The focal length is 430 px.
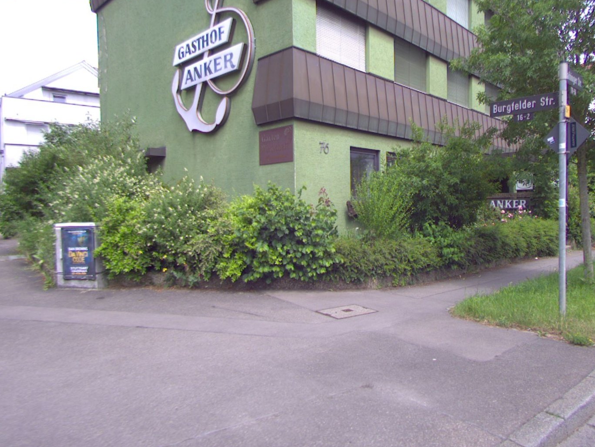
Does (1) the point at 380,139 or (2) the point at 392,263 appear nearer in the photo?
(2) the point at 392,263

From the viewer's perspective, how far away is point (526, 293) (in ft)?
23.0

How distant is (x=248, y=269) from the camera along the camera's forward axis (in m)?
7.67

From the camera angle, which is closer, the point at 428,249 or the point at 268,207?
the point at 268,207

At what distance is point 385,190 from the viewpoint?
29.2 ft

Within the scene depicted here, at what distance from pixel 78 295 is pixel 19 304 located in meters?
0.82

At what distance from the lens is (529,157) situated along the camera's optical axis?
843cm

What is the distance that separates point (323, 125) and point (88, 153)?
5.52 metres

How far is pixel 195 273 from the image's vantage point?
759 cm

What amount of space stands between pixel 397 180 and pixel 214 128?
18.7 feet

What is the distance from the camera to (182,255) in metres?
7.49

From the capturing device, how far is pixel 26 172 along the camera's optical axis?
12.1 meters

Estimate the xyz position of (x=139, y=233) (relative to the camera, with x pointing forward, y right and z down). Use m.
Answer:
(7.56, -2.72, 0.17)

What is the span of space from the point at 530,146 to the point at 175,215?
6.61 metres

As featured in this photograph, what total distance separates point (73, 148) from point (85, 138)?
0.65m

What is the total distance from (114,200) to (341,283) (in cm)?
422

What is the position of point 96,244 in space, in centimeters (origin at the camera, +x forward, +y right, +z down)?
(760, -348, 35)

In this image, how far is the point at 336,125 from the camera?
1081 cm

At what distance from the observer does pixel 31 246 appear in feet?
36.0

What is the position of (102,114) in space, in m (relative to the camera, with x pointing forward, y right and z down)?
(17.55, -7.83, -4.22)

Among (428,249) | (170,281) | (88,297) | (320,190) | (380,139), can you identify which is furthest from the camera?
(380,139)

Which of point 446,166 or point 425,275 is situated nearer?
point 425,275

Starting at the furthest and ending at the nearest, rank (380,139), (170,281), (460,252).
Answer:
(380,139) → (460,252) → (170,281)
